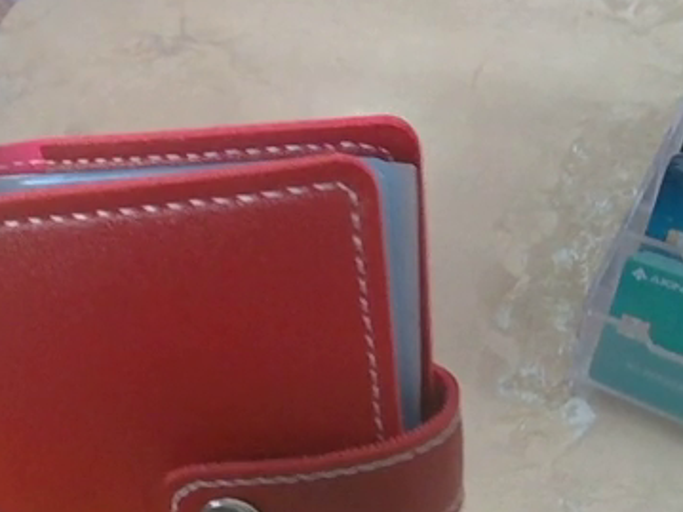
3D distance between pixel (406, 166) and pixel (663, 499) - 247 millimeters.
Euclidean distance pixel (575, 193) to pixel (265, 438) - 294 millimeters.
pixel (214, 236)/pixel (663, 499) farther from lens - Pixel (663, 499).
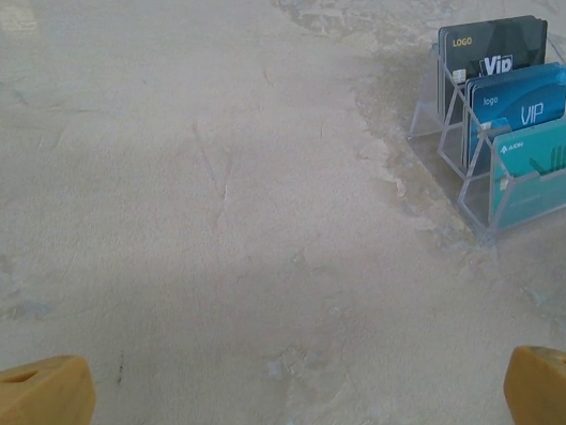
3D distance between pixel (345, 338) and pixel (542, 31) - 249 millimeters.
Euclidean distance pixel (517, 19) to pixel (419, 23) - 128 millimeters.
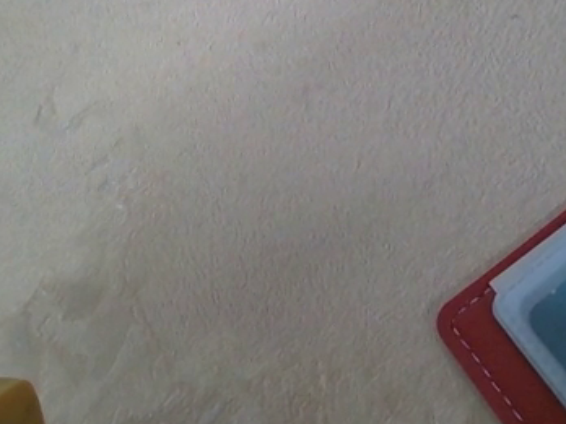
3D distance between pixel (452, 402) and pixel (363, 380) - 18 millimeters.
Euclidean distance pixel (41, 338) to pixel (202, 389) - 50 millimeters.
